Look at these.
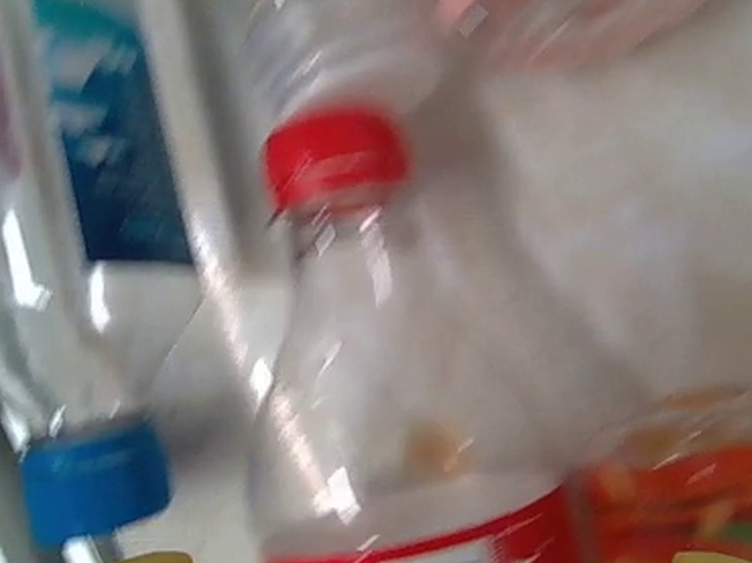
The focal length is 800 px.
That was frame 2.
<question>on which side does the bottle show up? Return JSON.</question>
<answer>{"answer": "left"}</answer>
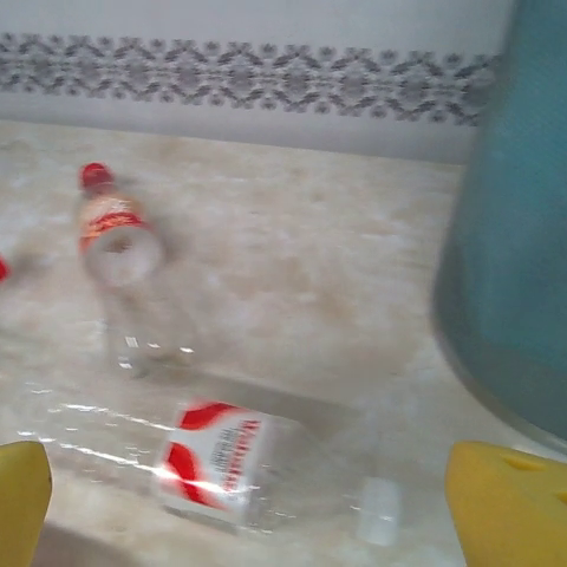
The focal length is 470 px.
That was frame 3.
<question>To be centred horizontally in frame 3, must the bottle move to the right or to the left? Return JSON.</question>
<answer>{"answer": "right"}</answer>
